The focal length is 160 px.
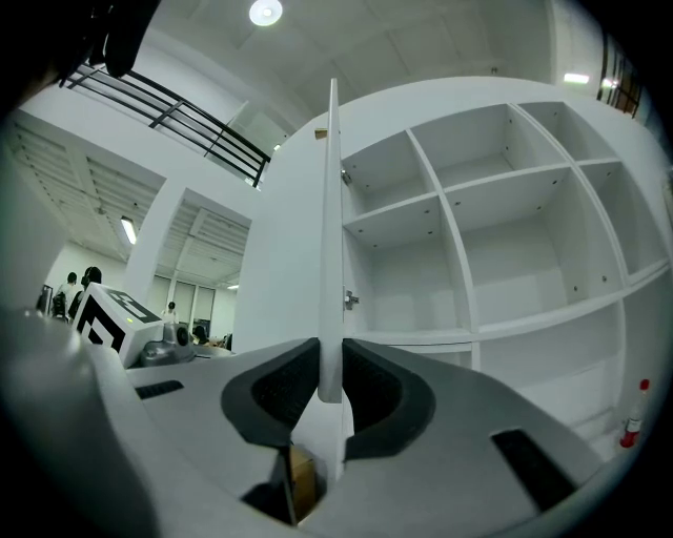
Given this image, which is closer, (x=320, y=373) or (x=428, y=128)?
(x=320, y=373)

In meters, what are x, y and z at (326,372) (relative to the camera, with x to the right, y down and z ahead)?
(-0.005, 0.076, 0.097)

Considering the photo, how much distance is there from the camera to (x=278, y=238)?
3.848 feet

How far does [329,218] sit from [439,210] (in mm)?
391

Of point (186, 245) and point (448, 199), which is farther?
point (186, 245)

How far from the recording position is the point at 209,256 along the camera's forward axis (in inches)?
114.12

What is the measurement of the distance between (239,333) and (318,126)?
227.9 centimetres

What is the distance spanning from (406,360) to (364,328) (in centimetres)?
41.5

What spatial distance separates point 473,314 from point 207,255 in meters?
3.910

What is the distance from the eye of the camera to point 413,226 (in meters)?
0.453

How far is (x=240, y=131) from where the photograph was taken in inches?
109.66

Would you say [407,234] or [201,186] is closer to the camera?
[407,234]

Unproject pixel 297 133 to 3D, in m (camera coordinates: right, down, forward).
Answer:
(-0.520, -1.814, 1.863)

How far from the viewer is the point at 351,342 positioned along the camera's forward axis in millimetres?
98

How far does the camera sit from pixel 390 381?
61mm

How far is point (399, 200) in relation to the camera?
0.632 meters

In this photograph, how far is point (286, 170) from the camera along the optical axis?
1532 mm
